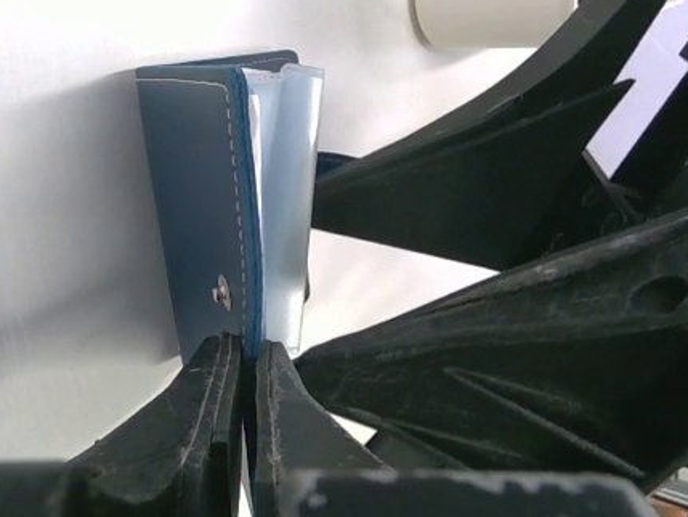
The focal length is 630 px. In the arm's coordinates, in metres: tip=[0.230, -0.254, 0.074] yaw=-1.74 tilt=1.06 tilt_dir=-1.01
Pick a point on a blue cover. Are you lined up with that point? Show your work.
Blue cover: pixel (194, 105)
Spot straight below the gripper: (79, 290)
Offset right in the picture ≈ 0.013 m
Offset up in the picture ≈ 0.054 m
Picture right, in the arm's axes = (cos(yaw), sin(yaw)) = (cos(-1.74), sin(-1.74)) = (-0.168, -0.986)
Picture up, in the arm's axes = (-sin(yaw), cos(yaw)) = (0.986, -0.168)
Move = offset right × picture right + offset up × picture up = 0.013 × (-0.168, -0.986) + 0.054 × (0.986, -0.168) = (0.051, -0.022) m
Goal = tip + move = (0.230, -0.254) + (0.051, -0.022) = (0.281, -0.276) m
Length of the move = √(0.051² + (-0.022)²) = 0.056 m
Lined up (within 0.02 m)? 0.056 ≥ 0.02, so no
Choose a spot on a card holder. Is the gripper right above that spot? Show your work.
Card holder: pixel (230, 159)
Spot straight below the gripper: (79, 290)
Offset right in the picture ≈ 0.008 m
Offset up in the picture ≈ 0.041 m
Picture right, in the arm's axes = (cos(yaw), sin(yaw)) = (cos(-1.74), sin(-1.74)) = (-0.168, -0.986)
Picture up, in the arm's axes = (-sin(yaw), cos(yaw)) = (0.986, -0.168)
Move = offset right × picture right + offset up × picture up = 0.008 × (-0.168, -0.986) + 0.041 × (0.986, -0.168) = (0.039, -0.015) m
Goal = tip + move = (0.230, -0.254) + (0.039, -0.015) = (0.269, -0.269) m
Length of the move = √(0.039² + (-0.015)²) = 0.042 m
Lined up (within 0.02 m)? 0.042 ≥ 0.02, so no
